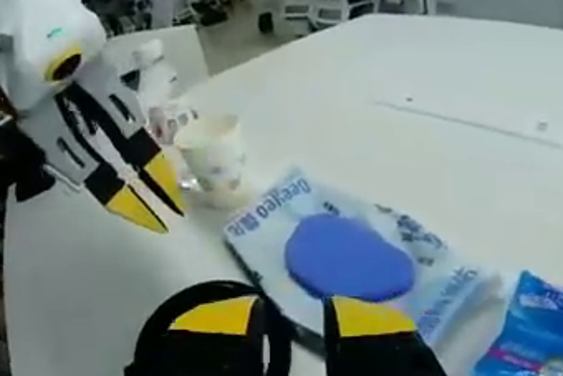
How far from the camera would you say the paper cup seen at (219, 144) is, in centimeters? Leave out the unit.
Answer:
33.0
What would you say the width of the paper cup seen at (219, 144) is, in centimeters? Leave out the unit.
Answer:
5.6
